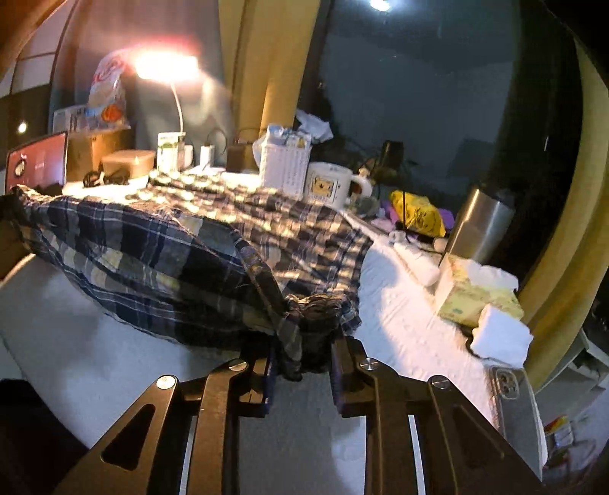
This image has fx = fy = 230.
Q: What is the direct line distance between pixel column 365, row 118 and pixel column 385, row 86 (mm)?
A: 126 mm
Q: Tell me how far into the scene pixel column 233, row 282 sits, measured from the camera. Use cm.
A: 10.0 cm
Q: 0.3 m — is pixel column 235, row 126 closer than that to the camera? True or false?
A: false
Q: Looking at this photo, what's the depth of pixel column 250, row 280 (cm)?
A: 10.0 cm
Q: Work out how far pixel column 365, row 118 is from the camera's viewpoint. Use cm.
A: 53.6 cm
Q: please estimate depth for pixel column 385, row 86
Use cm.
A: 49.4 cm
